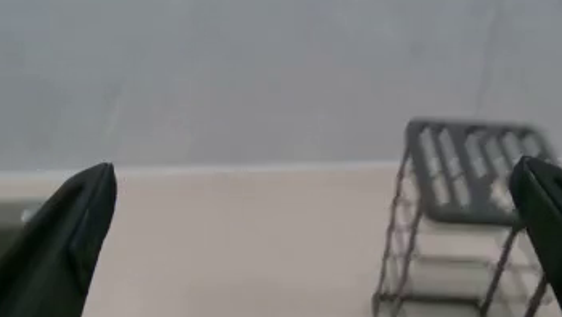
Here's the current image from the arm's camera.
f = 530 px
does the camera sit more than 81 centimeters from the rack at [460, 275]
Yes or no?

No.

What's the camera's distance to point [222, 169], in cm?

85.1 centimeters.

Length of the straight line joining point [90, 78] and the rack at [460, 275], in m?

0.573 meters.

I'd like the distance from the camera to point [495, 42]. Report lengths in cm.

81.7 centimeters.

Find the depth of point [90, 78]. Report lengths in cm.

77.2 centimeters.

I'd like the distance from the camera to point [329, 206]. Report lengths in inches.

29.6 inches.

